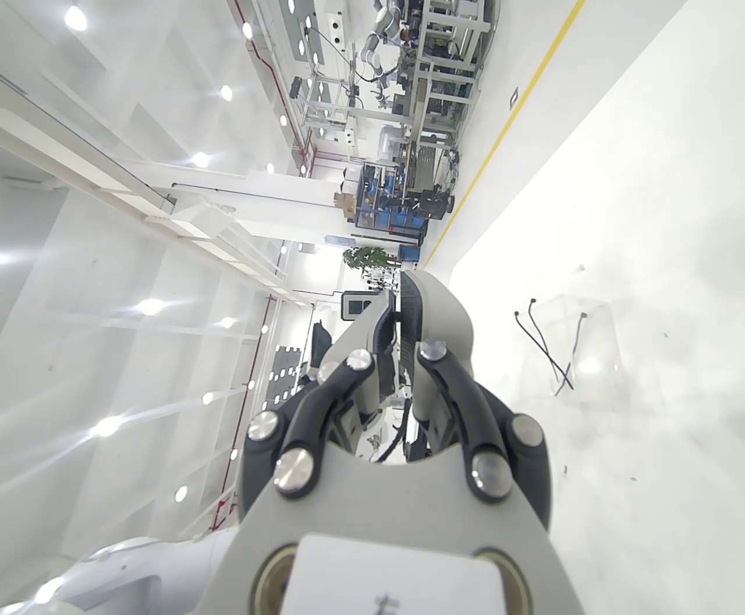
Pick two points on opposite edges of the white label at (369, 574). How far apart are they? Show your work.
Real size ≈ 3.5 cm
Edges: (291, 574), (499, 574)
Size in the image = 499 - 291 = 208 px
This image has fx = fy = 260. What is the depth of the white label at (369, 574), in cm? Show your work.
Distance = focal length × real size / size in the image = 260 × 3.5 / 208 = 4.4 cm
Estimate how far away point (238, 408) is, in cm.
614.0
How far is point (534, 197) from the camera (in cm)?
40.0
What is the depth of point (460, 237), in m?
3.160
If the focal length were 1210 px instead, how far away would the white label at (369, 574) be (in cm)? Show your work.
Distance = focal length × real size / size in the image = 1210 × 3.5 / 208 = 20.4 cm
